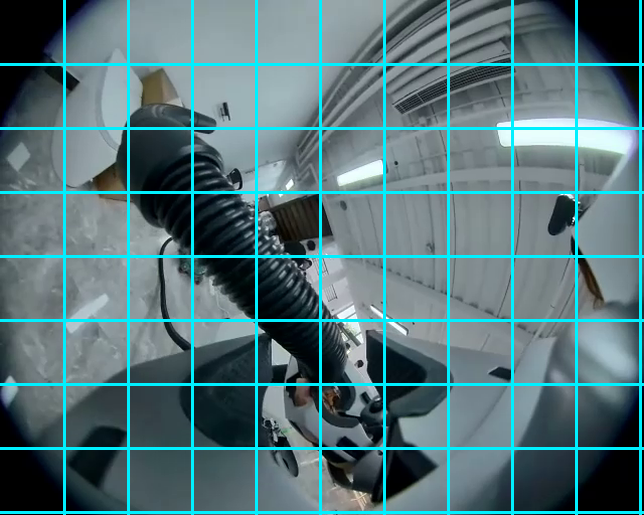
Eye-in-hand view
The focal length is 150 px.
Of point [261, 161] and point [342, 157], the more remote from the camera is point [261, 161].
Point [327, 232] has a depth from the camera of 4.55 meters.
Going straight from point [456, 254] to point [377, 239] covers 1.52 meters.
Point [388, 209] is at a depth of 2.29 meters.
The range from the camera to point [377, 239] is 2.91 meters.
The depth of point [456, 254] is 1.54 meters.
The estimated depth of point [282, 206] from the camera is 4.83 meters.
